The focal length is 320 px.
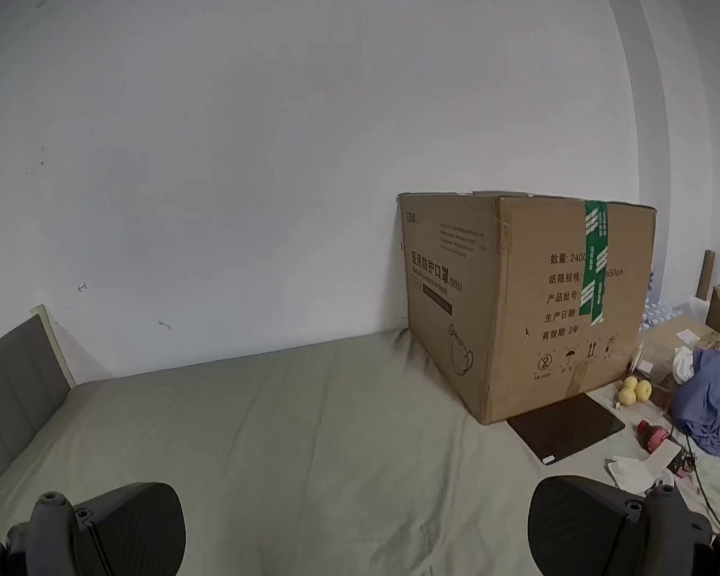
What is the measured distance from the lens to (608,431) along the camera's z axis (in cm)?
52.9

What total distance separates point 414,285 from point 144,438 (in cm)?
97.0

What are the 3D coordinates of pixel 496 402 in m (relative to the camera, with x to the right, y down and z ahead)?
(0.309, 0.251, 0.632)

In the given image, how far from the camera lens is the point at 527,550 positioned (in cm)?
33.2

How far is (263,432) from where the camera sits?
2.263ft

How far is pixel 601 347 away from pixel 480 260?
42.6 centimetres

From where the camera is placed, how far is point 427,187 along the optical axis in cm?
108.7

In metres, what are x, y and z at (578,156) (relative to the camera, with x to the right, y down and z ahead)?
(0.969, -0.623, 1.131)

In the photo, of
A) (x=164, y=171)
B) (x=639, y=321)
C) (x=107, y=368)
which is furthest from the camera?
(x=107, y=368)

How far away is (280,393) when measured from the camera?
0.846 meters

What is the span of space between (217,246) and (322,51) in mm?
763

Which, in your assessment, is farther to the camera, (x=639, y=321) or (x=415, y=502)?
(x=639, y=321)

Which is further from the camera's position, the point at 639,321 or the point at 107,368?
the point at 107,368

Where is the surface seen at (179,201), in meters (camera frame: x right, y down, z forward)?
(-0.608, -0.310, 0.945)

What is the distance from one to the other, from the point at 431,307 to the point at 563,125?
103.7 centimetres

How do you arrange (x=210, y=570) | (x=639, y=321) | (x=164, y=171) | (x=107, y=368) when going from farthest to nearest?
(x=107, y=368) → (x=164, y=171) → (x=639, y=321) → (x=210, y=570)

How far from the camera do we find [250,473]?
1.841 feet

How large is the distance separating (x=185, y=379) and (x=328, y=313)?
578 mm

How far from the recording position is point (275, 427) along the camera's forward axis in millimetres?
707

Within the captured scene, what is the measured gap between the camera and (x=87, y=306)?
95.2 centimetres

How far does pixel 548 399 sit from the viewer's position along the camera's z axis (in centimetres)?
65.8

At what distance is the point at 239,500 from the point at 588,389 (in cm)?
89.9

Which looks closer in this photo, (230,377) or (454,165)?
(230,377)
